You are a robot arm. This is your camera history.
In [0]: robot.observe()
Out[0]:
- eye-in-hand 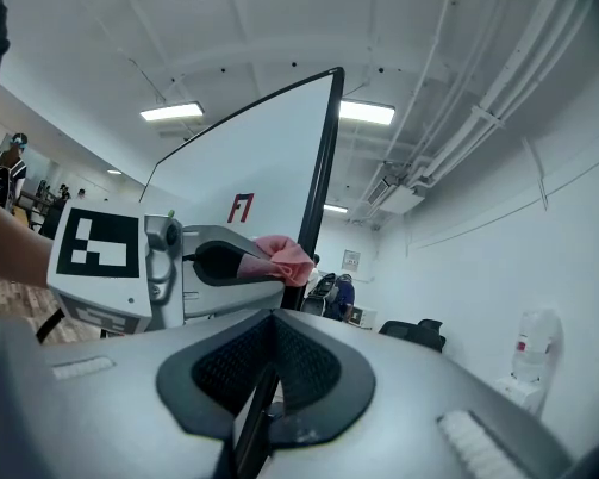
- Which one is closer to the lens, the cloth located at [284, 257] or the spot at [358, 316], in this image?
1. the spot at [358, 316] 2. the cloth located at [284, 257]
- 2. the cloth located at [284, 257]
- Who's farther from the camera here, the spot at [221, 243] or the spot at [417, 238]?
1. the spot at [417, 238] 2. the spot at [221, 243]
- 1. the spot at [417, 238]
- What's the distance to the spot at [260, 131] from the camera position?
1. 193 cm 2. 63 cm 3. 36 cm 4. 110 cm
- 3. 36 cm
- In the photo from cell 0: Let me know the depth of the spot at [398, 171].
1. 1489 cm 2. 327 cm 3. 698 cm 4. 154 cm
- 2. 327 cm
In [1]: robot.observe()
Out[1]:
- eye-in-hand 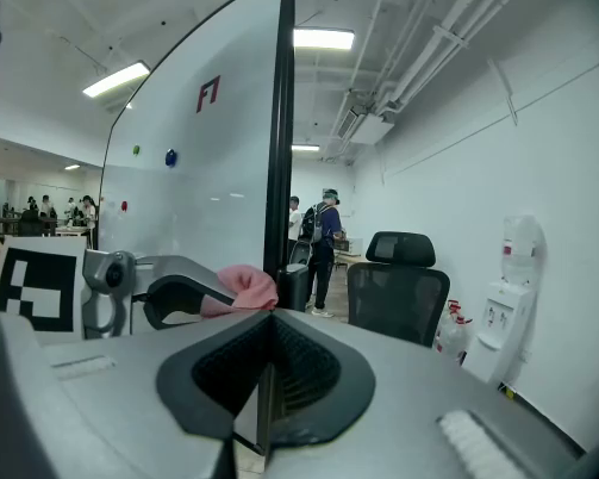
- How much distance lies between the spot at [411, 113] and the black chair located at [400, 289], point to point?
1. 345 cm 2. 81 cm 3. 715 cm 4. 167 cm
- 1. 345 cm
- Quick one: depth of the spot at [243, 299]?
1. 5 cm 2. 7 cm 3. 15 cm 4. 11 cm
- 3. 15 cm
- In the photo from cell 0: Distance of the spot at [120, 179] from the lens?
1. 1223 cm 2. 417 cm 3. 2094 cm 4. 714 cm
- 2. 417 cm
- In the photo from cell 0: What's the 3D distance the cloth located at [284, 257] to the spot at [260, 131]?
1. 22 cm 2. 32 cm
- 2. 32 cm
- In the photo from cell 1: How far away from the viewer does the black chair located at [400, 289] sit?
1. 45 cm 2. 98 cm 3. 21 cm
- 2. 98 cm
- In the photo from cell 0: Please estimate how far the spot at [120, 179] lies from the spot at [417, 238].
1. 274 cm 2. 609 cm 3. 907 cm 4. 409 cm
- 3. 907 cm
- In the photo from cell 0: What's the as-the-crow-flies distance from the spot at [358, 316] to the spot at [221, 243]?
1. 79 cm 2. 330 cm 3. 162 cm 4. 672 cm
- 2. 330 cm
